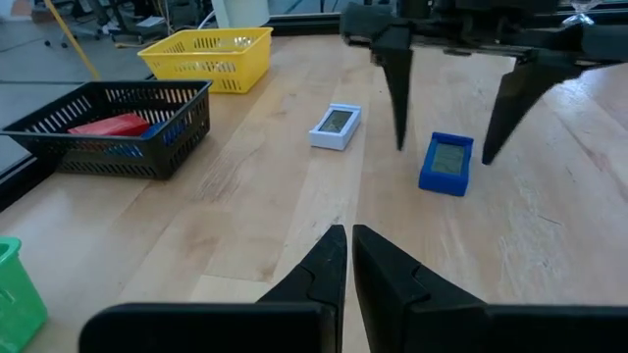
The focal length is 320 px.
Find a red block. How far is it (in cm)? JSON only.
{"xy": [128, 124], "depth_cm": 31.5}
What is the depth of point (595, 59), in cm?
19.1
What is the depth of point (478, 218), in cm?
22.4
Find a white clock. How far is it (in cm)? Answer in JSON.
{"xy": [332, 132], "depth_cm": 29.7}
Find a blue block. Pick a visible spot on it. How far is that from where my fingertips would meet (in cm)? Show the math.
Where the fingertips would meet: pixel (346, 236), depth ≈ 11.0 cm
Blue block: pixel (444, 177), depth ≈ 23.8 cm
Forward = object depth - fingertip depth = 23.8 - 11.0 = 12.8 cm
Right of the fingertips ≈ 8.5 cm
Down from the fingertips ≈ -2.1 cm
Distance = sqrt(forward^2 + right^2 + down^2) = sqrt(12.8^2 + 8.5^2 + (-2.1)^2) = 15.5 cm
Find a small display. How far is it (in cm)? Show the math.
Location: (449, 152)
Edge pixels: (434, 156), (463, 161)
Apparent size = sqrt((463 - 434)^2 + (161 - 156)^2) = 29 px
Actual size ≈ 2.3 cm
Depth = focal length * actual size / apparent size = 320 * 2.3 / 29 = 25.4 cm
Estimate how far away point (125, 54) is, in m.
3.01
